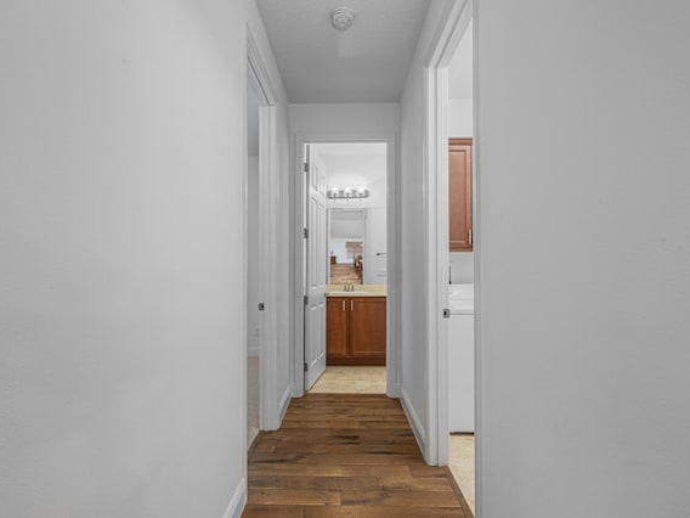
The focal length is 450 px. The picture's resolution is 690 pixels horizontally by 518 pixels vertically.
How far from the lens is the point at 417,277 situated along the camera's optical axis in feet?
10.2

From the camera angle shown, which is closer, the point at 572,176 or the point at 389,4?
the point at 572,176

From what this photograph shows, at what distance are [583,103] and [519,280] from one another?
517 mm

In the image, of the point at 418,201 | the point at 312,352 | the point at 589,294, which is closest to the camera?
the point at 589,294

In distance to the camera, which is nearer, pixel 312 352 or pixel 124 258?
pixel 124 258

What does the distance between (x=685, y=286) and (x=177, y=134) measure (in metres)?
1.30

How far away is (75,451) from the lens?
86 centimetres

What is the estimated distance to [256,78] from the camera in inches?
112

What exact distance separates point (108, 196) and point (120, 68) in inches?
11.7

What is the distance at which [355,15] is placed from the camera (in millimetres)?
2641

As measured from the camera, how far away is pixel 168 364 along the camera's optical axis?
51.3 inches

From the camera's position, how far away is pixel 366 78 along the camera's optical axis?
354cm

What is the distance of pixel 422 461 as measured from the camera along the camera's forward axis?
271cm

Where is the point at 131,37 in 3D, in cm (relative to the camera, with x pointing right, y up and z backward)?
(-50, 52, -106)

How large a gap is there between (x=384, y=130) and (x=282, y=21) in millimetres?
1607

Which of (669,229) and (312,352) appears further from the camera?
(312,352)

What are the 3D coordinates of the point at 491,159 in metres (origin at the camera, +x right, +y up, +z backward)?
(0.49, 0.33, -1.50)

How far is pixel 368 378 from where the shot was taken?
473 cm

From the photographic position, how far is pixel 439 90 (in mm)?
2656

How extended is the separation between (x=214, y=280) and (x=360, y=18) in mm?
1880

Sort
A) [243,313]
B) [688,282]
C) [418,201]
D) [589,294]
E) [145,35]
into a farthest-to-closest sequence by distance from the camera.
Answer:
[418,201], [243,313], [145,35], [589,294], [688,282]

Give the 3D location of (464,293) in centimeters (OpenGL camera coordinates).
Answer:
(97, -28, -365)

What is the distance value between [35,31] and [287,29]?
2.33m
